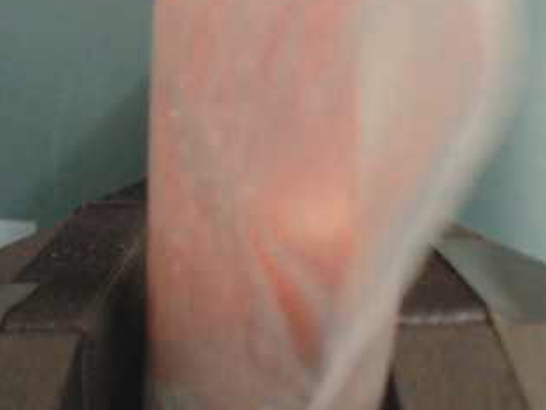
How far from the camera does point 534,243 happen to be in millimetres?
193

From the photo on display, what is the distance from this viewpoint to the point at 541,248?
7.59 inches

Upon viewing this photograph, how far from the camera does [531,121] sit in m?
0.202

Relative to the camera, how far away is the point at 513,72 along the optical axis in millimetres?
205

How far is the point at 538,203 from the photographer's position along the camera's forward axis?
19.5 centimetres

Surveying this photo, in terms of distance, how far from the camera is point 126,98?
0.667 ft
